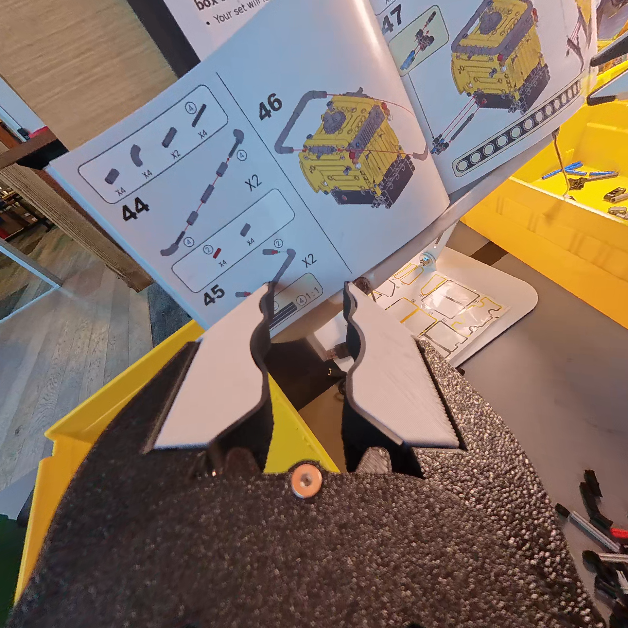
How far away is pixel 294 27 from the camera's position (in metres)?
0.12

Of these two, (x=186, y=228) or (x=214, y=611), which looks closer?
(x=214, y=611)

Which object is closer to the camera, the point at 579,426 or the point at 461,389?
the point at 461,389

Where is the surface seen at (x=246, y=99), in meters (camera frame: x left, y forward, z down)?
(0.031, 0.122, -0.099)

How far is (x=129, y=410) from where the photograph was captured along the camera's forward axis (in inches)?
2.74

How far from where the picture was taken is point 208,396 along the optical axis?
7.4 cm

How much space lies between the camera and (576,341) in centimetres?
24.8

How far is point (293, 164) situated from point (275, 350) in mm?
274

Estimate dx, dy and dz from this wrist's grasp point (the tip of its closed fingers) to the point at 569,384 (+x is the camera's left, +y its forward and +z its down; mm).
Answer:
(-222, 76, 76)

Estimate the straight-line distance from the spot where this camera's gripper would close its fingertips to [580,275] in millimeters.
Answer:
277

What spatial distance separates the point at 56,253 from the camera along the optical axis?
4112 millimetres

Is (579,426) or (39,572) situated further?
(579,426)

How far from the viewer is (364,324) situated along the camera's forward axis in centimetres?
10.3

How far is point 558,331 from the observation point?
0.26 meters

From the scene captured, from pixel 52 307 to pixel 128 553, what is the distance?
12.280ft

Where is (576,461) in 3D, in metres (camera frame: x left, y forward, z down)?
(-0.197, 0.198, 0.111)

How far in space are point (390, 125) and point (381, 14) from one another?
63mm

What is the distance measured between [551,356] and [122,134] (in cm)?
35.4

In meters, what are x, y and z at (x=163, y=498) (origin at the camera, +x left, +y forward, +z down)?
(0.030, 0.053, 0.037)

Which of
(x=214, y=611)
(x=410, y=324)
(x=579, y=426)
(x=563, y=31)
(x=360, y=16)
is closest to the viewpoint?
(x=214, y=611)

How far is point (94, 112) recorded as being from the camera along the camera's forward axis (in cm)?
11.8

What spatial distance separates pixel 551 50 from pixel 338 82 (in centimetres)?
14.0

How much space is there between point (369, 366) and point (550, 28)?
230 mm

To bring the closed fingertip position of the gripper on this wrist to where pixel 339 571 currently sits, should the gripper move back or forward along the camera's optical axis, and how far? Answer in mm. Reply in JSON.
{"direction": "back", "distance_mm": 111}

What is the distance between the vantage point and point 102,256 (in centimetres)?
193.9

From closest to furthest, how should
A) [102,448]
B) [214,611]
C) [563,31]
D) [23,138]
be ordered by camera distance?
[214,611] < [102,448] < [563,31] < [23,138]

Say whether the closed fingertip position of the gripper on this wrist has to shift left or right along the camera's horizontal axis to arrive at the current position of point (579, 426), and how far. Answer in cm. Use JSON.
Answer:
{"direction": "right", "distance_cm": 21.1}
